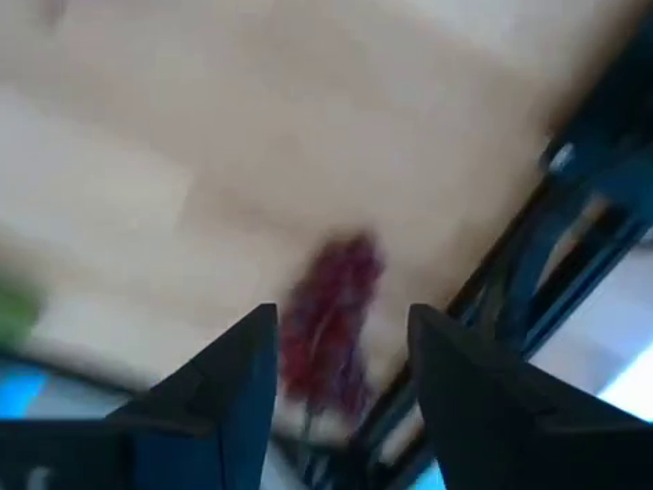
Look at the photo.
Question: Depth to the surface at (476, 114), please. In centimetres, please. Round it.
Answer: 28 centimetres

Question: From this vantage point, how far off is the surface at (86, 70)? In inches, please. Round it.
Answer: 10 inches

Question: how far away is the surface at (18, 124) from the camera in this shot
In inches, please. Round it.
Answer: 10 inches

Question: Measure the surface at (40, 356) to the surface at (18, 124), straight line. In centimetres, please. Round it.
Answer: 19 centimetres

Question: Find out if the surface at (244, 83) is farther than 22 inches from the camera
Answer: No

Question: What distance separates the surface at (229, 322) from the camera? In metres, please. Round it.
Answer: 0.35 metres

